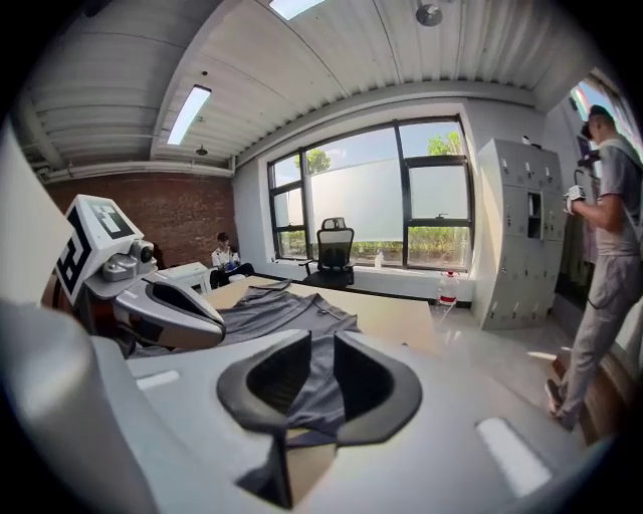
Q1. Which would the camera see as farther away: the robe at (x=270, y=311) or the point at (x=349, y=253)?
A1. The point at (x=349, y=253) is farther.

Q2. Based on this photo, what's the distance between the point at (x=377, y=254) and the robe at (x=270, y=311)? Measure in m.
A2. Just about 2.073 metres.

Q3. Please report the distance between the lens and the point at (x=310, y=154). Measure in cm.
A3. 244.8 centimetres.

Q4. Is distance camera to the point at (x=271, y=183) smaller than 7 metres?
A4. Yes.

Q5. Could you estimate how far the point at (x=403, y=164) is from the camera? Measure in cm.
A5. About 174.2 centimetres.

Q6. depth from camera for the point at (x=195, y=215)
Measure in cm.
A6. I'd estimate 261.6 centimetres.

